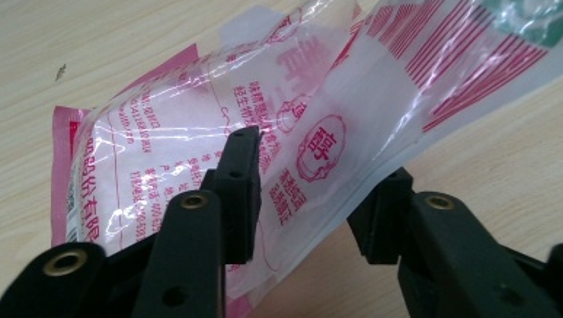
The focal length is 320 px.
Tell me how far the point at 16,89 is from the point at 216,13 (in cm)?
15.5

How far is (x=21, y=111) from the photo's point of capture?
8.33 inches

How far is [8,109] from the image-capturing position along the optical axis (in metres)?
0.214

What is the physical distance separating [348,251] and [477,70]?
0.294 ft

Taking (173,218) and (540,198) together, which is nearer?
(173,218)

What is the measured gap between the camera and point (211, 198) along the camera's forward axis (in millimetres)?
74

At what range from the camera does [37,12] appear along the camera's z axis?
272 mm

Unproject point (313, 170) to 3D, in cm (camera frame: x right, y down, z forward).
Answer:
(0.9, 0.3, 9.2)

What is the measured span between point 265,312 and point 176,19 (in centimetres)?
21.0

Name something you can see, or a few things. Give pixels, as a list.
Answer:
- packet (277, 125)

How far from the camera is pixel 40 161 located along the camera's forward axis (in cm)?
18.6

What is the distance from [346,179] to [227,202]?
31mm

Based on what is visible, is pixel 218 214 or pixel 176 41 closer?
pixel 218 214

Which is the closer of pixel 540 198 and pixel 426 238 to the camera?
pixel 426 238

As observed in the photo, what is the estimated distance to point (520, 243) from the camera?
0.125 m

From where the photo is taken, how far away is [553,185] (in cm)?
13.4

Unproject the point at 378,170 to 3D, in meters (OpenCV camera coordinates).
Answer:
(0.024, 0.003, 0.078)

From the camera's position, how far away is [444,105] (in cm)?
7.1
